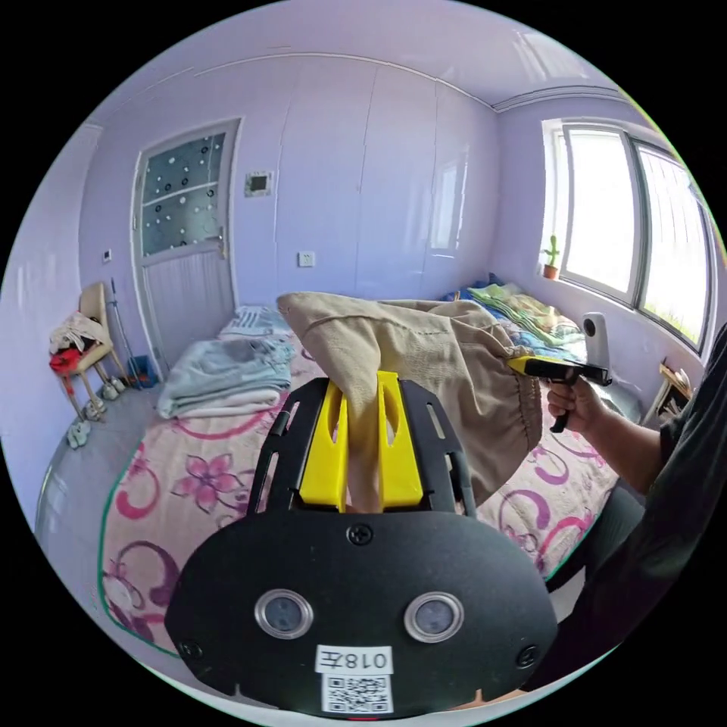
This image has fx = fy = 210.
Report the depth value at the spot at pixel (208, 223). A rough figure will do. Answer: 4ft or so.
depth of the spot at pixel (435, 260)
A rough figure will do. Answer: Approximately 6ft.
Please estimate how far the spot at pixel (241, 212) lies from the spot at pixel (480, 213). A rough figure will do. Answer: approx 7ft
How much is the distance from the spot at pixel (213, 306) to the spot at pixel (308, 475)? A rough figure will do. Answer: About 6ft, straight-line.
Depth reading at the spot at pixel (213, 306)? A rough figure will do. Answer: It's 5ft away.
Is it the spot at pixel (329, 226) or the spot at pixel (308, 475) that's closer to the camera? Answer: That would be the spot at pixel (308, 475).
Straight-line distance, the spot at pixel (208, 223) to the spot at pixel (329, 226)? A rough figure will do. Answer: Around 3ft, point to point.
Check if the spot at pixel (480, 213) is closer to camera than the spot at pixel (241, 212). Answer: no
